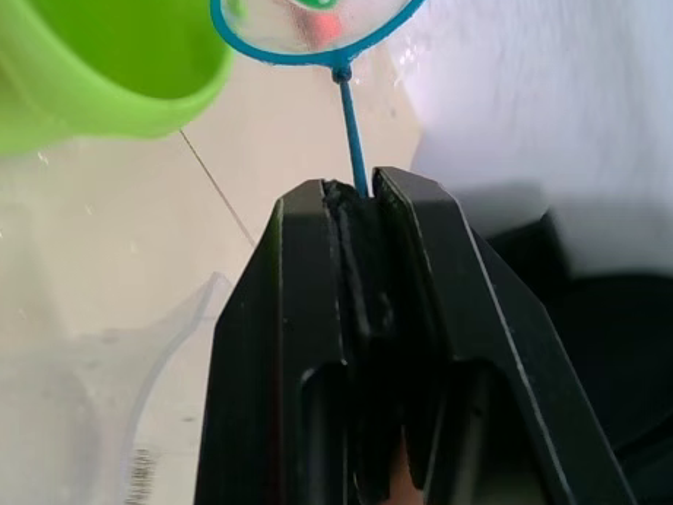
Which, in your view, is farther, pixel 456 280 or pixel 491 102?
pixel 491 102

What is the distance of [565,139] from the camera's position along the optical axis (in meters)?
0.768

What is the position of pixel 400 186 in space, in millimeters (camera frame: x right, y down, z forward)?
(9, -9, 78)

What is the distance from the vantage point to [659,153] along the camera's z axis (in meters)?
0.753

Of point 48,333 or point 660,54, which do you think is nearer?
point 48,333

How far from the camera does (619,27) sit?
2.058 feet

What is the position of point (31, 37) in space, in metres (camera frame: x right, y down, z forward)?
(-0.081, -0.057, 0.143)

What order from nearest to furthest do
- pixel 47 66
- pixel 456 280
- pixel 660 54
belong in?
pixel 456 280 < pixel 47 66 < pixel 660 54

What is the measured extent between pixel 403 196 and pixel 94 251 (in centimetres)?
23.2

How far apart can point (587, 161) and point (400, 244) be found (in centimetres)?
80.2

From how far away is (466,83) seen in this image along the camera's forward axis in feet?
2.424

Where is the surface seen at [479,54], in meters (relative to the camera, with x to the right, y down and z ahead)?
(0.177, -0.245, 0.700)

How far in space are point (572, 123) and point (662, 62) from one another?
12.6 cm

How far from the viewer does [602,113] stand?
2.380 feet

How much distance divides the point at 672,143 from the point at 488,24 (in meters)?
0.290

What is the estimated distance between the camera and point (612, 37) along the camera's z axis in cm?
63.9

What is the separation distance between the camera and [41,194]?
0.817ft

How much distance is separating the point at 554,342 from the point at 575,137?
77.8 cm

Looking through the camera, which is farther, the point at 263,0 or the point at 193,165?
the point at 193,165

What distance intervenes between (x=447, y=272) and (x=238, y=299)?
2.4cm

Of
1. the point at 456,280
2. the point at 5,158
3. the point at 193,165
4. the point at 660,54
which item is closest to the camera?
the point at 456,280

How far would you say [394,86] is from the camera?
0.637 meters

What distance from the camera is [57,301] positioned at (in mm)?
248
